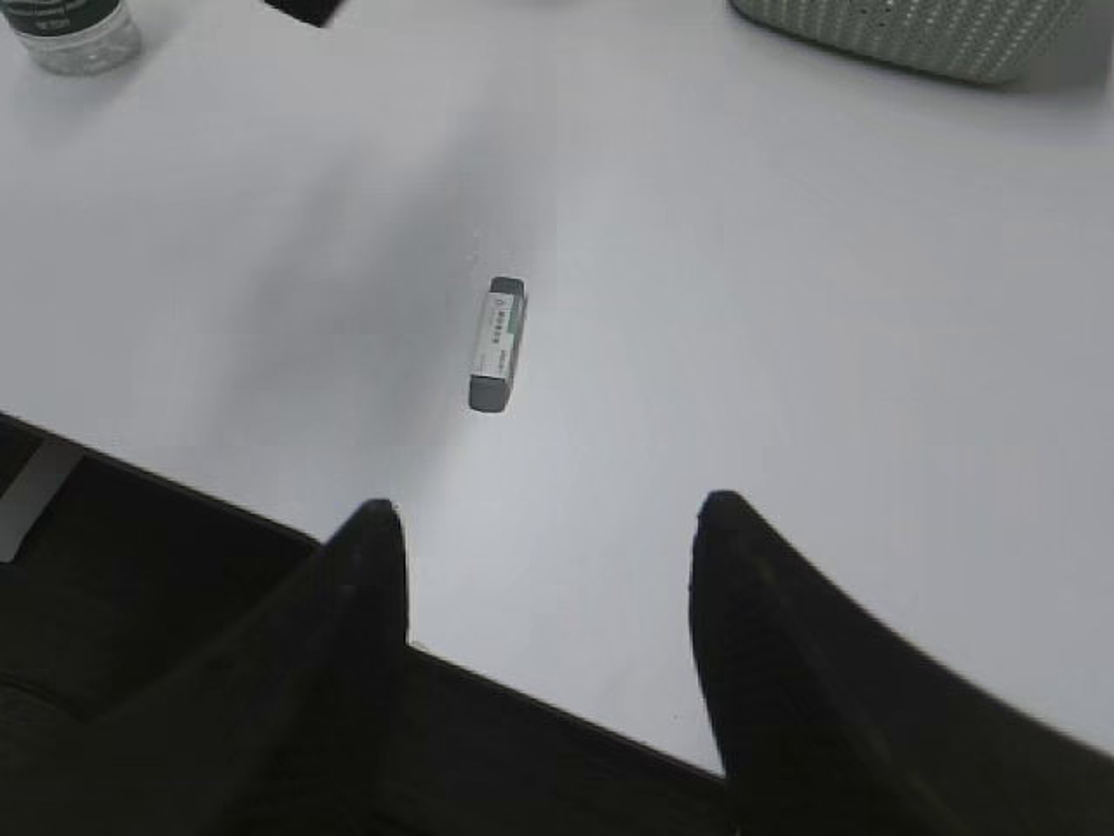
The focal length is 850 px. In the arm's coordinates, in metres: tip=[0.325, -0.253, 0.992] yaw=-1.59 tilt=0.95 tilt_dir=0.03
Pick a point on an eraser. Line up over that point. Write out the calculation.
Eraser: at (502, 345)
Where the gripper would land: (584, 751)
Error right in the picture ≈ -0.028 m
Error up in the picture ≈ 0.156 m
Picture right, in the arm's axes = (cos(yaw), sin(yaw)) = (cos(-1.59), sin(-1.59)) = (-0.019, -1.000)
Picture up, in the arm's axes = (-sin(yaw), cos(yaw)) = (1.000, -0.019)
Move = error right × picture right + error up × picture up = -0.028 × (-0.019, -1.000) + 0.156 × (1.000, -0.019) = (0.157, 0.025) m
New position = tip + move = (0.325, -0.253) + (0.157, 0.025) = (0.482, -0.228) m
Length of the move = √(0.157² + 0.025²) = 0.159 m
Lined up already (within 0.02 m)? 0.159 ≥ 0.02, so no
